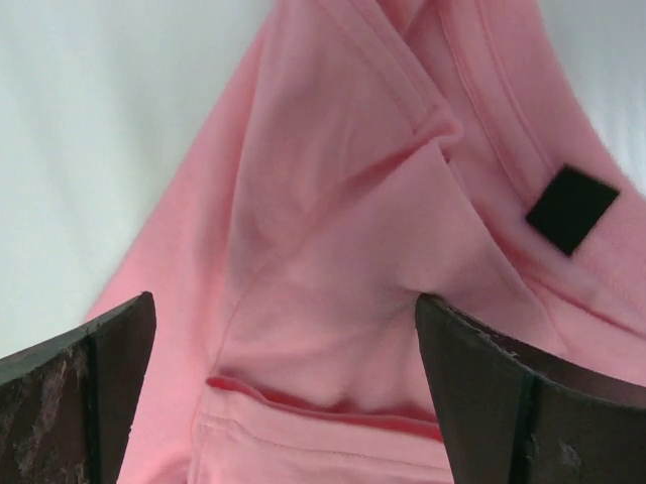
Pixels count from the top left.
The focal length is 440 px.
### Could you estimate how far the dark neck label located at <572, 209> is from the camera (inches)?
4.9 in

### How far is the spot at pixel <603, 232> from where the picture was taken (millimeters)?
124 mm

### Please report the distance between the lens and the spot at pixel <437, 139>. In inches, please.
5.1 in

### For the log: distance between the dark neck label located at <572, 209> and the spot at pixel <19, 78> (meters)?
0.215 m

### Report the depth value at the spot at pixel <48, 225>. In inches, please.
7.9 in

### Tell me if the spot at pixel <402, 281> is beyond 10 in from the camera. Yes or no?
no

